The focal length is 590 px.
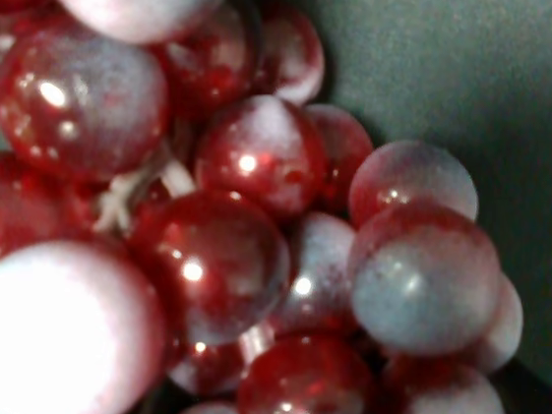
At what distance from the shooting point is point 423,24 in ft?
0.372

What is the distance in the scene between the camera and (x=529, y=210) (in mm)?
126

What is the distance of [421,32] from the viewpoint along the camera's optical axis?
0.374 ft

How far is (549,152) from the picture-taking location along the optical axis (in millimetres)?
122

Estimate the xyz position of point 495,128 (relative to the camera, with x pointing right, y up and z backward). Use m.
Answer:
(0.044, 0.016, -0.120)

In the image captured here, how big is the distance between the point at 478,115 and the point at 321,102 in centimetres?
3.2

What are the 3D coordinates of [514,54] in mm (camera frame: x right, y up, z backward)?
(46, 30, -115)

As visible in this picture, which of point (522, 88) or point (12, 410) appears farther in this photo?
point (522, 88)

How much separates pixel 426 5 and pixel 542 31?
2.3 centimetres

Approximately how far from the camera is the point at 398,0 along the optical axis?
11.2 cm

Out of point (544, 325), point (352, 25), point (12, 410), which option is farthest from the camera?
point (544, 325)

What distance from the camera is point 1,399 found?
7.5 centimetres

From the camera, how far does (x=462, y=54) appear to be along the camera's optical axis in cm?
11.5

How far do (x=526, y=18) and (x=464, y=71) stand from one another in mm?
15

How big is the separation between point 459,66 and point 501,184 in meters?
0.027

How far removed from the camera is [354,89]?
4.63 inches

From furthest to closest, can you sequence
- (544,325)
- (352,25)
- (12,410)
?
(544,325)
(352,25)
(12,410)

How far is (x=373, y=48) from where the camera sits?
0.115m

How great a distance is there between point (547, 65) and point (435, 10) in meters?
0.025

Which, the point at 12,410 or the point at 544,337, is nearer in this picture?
the point at 12,410

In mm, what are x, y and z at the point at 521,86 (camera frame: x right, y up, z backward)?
(48, 24, -117)
